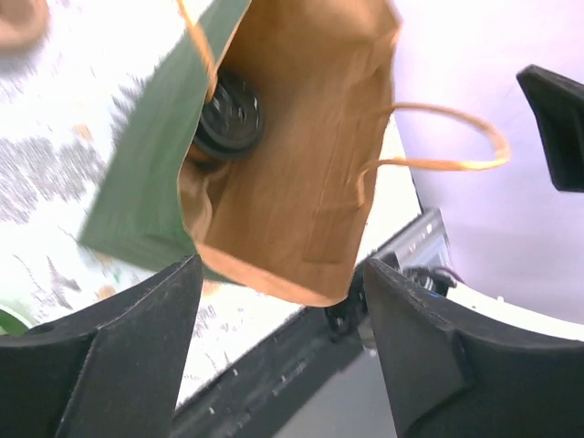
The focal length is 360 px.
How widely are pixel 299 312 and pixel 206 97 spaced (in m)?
0.421

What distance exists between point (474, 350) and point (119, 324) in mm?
72

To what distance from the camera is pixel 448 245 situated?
0.804 meters

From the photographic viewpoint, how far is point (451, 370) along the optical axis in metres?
0.071

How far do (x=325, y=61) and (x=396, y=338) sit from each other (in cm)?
26.3

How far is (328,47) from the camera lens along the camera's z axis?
294 mm

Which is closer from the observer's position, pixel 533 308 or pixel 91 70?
pixel 91 70

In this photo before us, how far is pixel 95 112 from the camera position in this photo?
14.86 inches

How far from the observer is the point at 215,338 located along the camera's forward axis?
1.470 ft

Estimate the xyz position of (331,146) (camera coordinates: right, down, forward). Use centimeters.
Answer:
(3.7, -5.9, 28.1)

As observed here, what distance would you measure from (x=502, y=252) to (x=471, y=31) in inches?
16.53

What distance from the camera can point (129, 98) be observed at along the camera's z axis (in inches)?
15.70

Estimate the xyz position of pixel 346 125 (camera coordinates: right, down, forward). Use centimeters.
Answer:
(4.8, -7.5, 27.8)

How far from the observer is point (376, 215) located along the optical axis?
660 millimetres

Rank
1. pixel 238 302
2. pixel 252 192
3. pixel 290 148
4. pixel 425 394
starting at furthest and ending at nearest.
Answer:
pixel 238 302
pixel 252 192
pixel 290 148
pixel 425 394

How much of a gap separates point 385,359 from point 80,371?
3.53 inches

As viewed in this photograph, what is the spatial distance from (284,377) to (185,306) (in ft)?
1.406

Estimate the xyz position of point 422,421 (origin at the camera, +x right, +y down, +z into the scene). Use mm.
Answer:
(33, 48, 86)

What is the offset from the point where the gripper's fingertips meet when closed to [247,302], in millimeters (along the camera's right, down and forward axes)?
(-48, 89, 331)

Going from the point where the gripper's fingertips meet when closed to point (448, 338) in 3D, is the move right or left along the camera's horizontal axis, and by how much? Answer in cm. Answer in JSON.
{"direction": "right", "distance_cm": 3.5}

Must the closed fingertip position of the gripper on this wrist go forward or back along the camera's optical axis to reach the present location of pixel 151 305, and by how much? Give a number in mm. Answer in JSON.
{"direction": "back", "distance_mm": 54}

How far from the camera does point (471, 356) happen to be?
2.50 inches

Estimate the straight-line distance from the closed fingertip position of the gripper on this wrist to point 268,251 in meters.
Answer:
0.143

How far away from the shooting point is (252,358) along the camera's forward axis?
480 mm

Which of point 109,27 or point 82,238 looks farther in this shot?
point 109,27

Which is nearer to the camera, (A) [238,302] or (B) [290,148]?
(B) [290,148]

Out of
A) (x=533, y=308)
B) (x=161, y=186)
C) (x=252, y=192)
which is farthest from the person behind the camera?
(x=533, y=308)
